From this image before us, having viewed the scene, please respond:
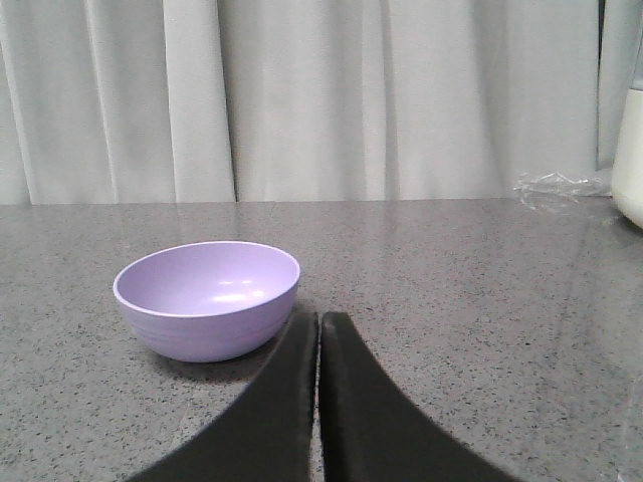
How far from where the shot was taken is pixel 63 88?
0.749 metres

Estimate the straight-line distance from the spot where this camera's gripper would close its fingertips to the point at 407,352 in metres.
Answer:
0.263

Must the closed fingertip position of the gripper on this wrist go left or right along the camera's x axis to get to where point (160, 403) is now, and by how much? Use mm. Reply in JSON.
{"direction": "left", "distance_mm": 101}

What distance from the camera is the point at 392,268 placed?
519mm

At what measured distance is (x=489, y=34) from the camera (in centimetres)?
72.3

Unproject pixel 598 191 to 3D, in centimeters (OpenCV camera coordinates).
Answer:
(41.6, -5.6, 75.2)

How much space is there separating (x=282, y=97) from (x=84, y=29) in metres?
0.299

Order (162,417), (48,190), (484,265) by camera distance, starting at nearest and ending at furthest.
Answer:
(162,417) < (484,265) < (48,190)

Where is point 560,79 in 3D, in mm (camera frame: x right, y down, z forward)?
(350, -217, 733)

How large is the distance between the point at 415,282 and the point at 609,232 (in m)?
0.287

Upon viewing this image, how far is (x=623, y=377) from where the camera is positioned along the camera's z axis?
1.098 ft

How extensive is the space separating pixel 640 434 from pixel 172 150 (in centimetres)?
67.3

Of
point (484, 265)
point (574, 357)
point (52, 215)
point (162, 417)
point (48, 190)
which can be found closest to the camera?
point (162, 417)

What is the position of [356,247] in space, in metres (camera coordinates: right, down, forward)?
(0.042, 0.023, 0.580)

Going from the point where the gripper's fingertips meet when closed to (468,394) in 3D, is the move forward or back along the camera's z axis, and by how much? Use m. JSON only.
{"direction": "forward", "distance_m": 0.201}

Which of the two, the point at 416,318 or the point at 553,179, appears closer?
the point at 416,318

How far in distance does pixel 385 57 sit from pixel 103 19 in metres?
0.403

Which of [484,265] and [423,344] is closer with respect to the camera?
[423,344]

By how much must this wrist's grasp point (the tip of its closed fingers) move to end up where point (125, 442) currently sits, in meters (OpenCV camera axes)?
(-0.111, 0.092, 0.168)

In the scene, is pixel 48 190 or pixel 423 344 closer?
pixel 423 344

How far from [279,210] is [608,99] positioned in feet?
1.647

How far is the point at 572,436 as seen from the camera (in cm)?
28.4

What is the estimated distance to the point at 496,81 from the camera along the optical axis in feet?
2.446

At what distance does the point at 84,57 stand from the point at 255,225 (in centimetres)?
36.6

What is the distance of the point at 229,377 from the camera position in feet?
1.127

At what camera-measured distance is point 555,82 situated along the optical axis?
2.415ft

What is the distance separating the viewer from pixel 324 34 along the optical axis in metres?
0.717
